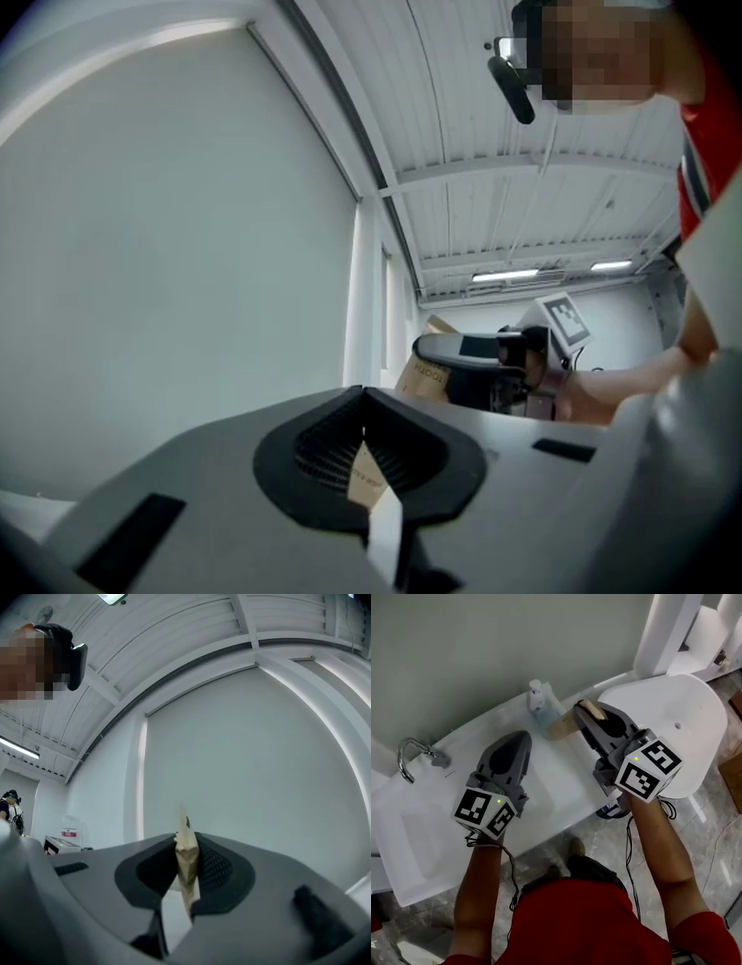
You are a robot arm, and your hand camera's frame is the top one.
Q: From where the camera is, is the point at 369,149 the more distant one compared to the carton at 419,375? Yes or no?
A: Yes
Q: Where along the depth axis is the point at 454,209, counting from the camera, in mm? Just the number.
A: 2154
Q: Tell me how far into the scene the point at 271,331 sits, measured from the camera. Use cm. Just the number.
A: 66.1
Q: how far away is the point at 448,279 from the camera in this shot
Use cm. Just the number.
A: 375.3
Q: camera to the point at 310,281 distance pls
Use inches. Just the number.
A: 36.7
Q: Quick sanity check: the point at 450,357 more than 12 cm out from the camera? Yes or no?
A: Yes
